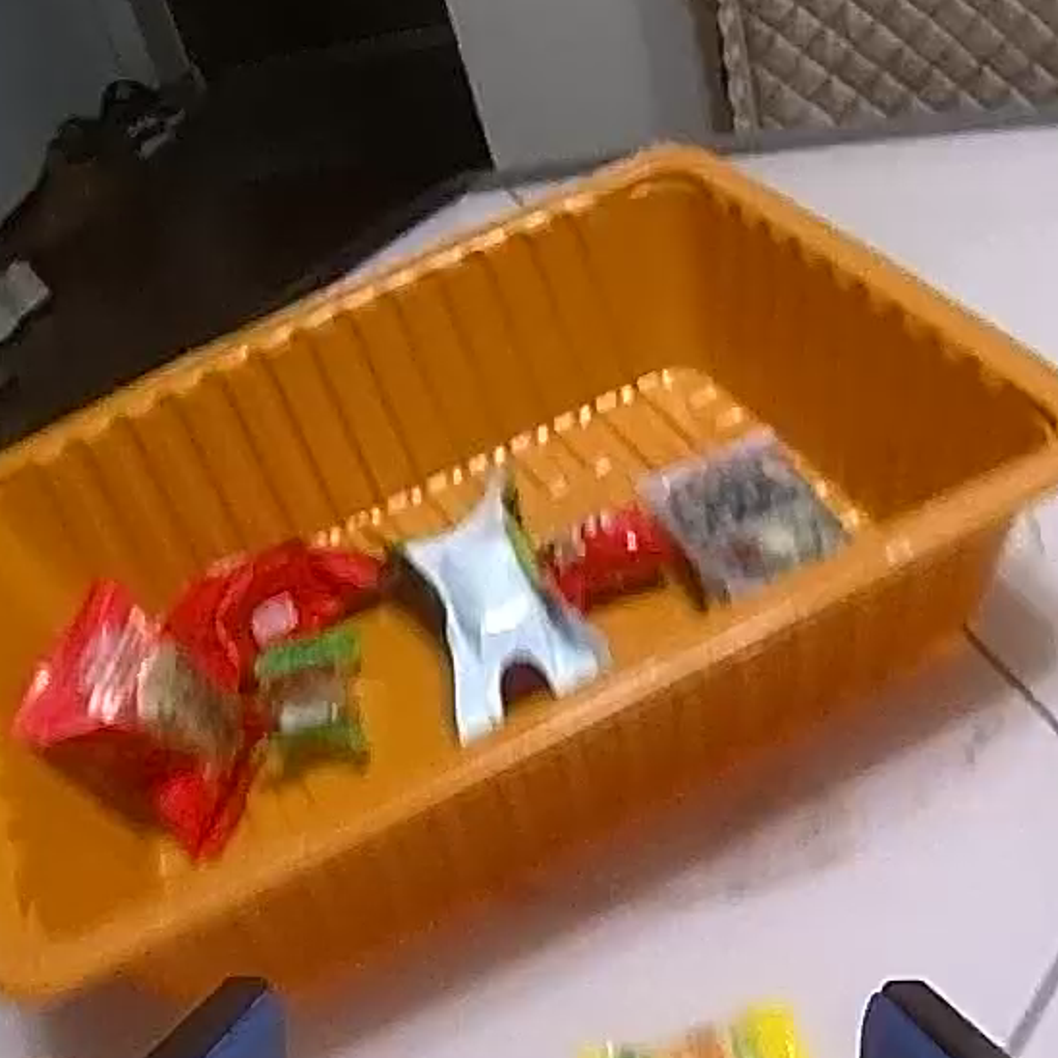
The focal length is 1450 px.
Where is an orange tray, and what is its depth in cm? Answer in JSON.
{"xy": [668, 306], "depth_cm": 46.4}
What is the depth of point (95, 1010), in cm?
34.3
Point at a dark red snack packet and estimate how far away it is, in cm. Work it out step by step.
Location: (614, 551)
Edges: (551, 578), (666, 532)
Apparent span = √((666 − 551)² + (578 − 532)²) = 124 px
True span ≈ 3.4 cm
Distance from the camera = focal length × true span ÷ apparent span = 1450 × 3.4 ÷ 124 = 39.8 cm
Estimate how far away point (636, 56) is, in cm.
140.5
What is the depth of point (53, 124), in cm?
271.4
